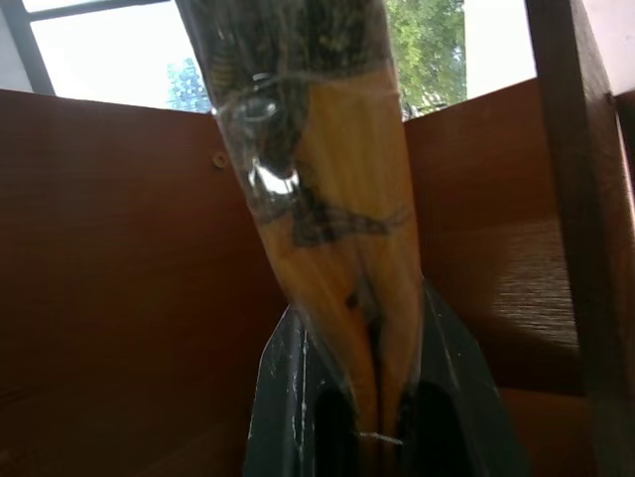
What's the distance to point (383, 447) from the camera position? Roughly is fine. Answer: 6 cm.
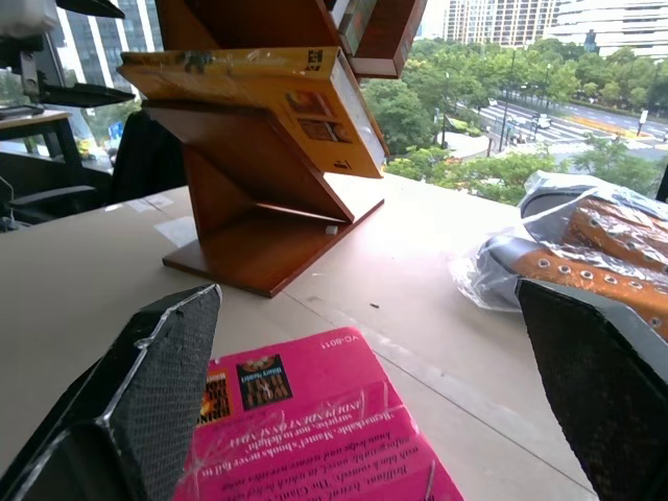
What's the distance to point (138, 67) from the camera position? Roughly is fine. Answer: 36 cm.
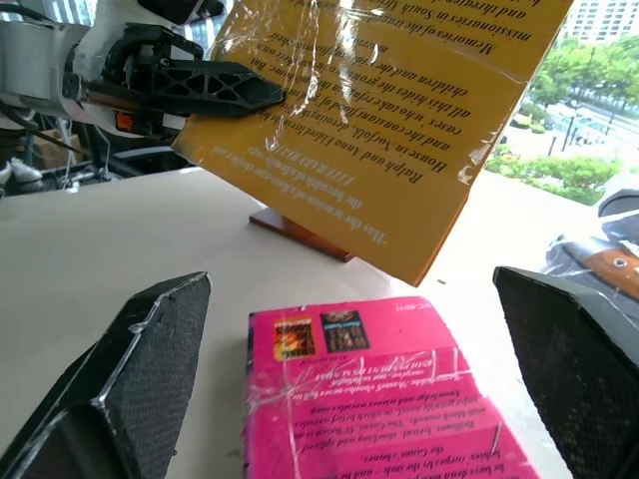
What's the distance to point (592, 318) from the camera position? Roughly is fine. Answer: 7 cm.
